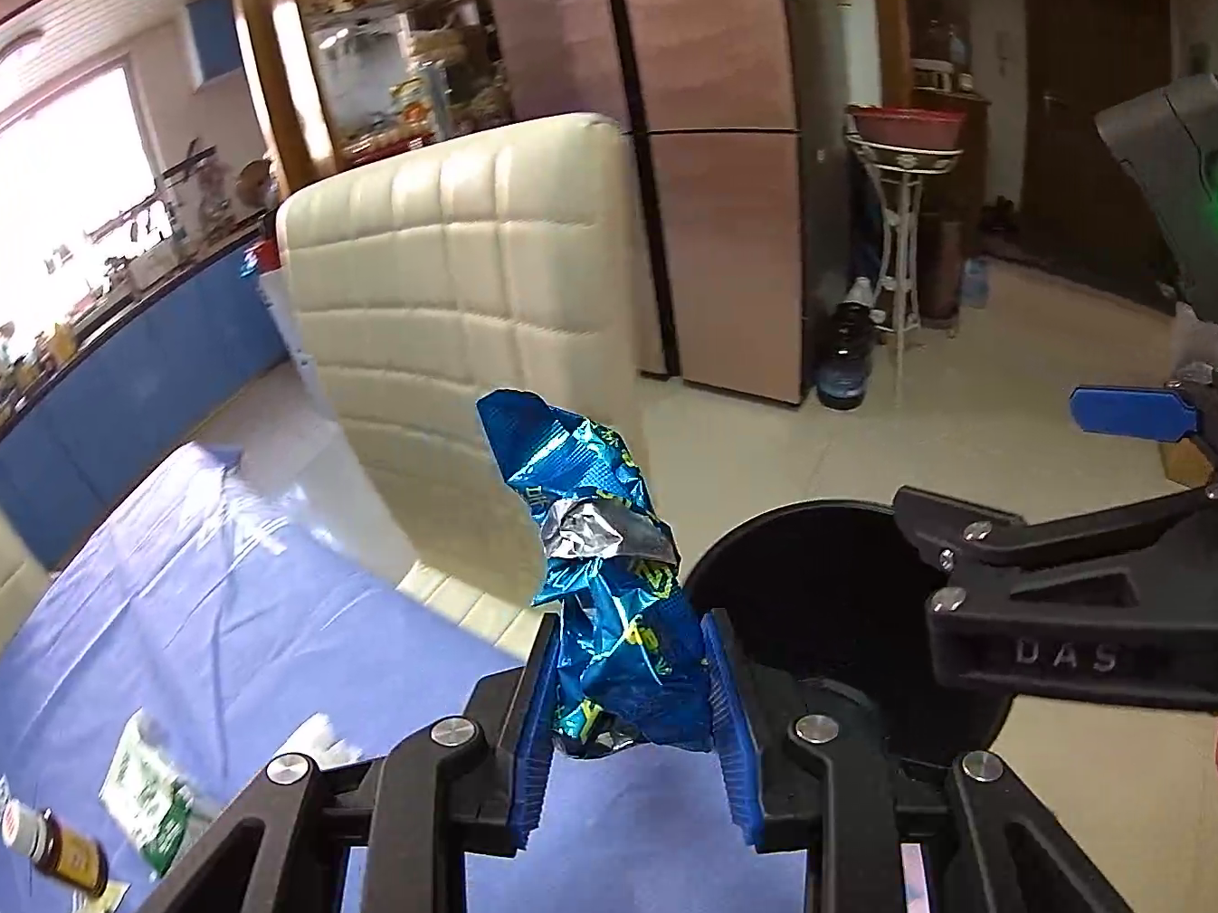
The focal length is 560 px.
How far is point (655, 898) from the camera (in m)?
0.160
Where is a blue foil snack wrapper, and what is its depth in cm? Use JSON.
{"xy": [632, 648], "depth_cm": 9.8}
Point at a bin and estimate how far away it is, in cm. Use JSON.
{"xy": [823, 591], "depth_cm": 43.2}
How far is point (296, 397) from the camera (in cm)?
227.0
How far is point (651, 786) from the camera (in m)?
0.194
